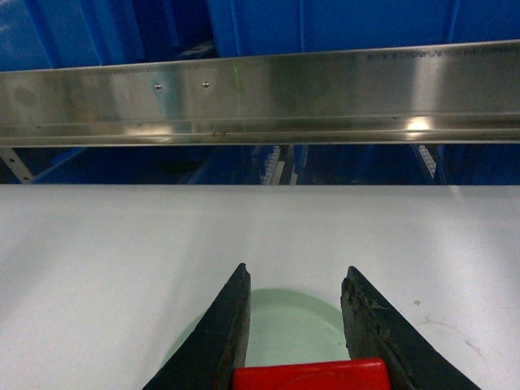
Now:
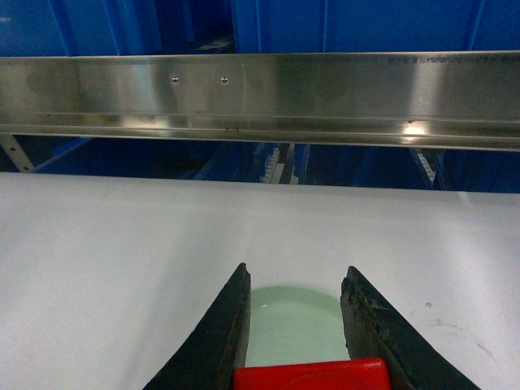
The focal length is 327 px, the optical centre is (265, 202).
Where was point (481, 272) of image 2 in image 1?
[472, 268]
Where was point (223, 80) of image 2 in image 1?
[204, 84]
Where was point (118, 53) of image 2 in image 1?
[100, 63]
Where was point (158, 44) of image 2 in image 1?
[140, 52]
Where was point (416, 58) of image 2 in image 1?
[395, 53]
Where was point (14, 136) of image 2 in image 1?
[12, 149]
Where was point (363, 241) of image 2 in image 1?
[353, 240]
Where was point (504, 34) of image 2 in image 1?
[484, 25]
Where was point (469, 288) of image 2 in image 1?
[459, 285]
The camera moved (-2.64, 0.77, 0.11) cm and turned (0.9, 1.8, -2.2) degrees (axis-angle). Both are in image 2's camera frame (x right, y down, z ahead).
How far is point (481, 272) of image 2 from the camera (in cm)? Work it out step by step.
In image 1: (472, 268)
Lens distortion: small
Without the rotation = (472, 268) rotated by (-0.9, -1.8, 2.2) degrees = (456, 280)
Shift in x = 456 − 481 = -25 px
Pixels from centre = 456 − 265 = 191 px
Depth = (focal length × move right − pixels from centre × move ahead) ÷ shift = (327 × (-2.64) − 191 × 0.11) ÷ (-25) = (-863.28 − 21.01) ÷ (-25) = -884.29 ÷ (-25) = 35.4 cm
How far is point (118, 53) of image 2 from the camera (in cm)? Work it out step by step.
In image 1: (100, 63)
Lens distortion: small
Without the rotation = (100, 63) rotated by (-0.9, -1.8, 2.2) degrees = (94, 60)
Shift in x = 94 − 118 = -24 px
Pixels from centre = 94 − 265 = -171 px
Depth = (focal length × move right − pixels from centre × move ahead) ÷ shift = (327 × (-2.64) − (-171) × 0.11) ÷ (-24) = (-863.28 − (-18.81)) ÷ (-24) = -844.47 ÷ (-24) = 35.2 cm
